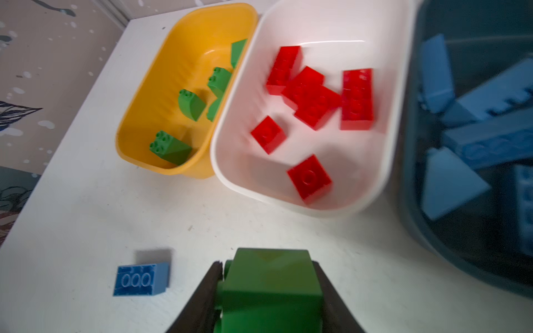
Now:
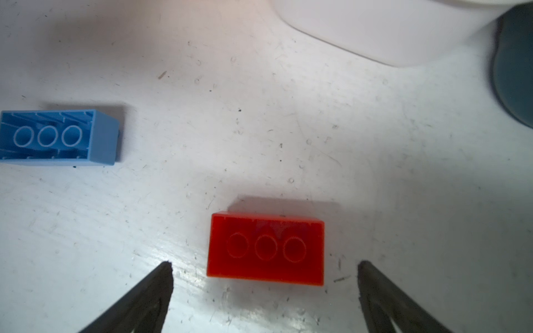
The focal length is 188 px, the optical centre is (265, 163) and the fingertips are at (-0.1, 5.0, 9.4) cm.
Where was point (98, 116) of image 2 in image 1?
[157, 265]
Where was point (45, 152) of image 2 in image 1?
[134, 289]
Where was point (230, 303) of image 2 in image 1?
out of view
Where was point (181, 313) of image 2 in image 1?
out of view
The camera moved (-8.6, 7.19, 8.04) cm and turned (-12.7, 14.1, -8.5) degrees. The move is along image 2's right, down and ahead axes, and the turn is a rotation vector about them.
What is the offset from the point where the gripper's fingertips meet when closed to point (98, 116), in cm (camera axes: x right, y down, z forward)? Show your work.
In image 1: (157, 265)
Lens distortion: small, but non-square pixels can throw off triangulation
Depth ≈ 11.9 cm
Right of the camera ≈ -10.7 cm
Down from the camera ≈ -2.8 cm
Offset = (right, down, depth) - fingertips = (-10.7, -2.8, 11.9) - (-0.1, 5.0, 9.4) = (-10.6, -7.8, 2.5) cm
Between the fingers? no
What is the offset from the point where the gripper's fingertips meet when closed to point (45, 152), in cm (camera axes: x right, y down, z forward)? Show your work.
In image 1: (134, 289)
Lens distortion: small, but non-square pixels can throw off triangulation
Depth ≈ 12.0 cm
Right of the camera ≈ -14.2 cm
Down from the camera ≈ -0.6 cm
Offset = (right, down, depth) - fingertips = (-14.2, -0.6, 12.0) - (-0.1, 5.0, 9.4) = (-14.1, -5.6, 2.6) cm
Between the fingers? no
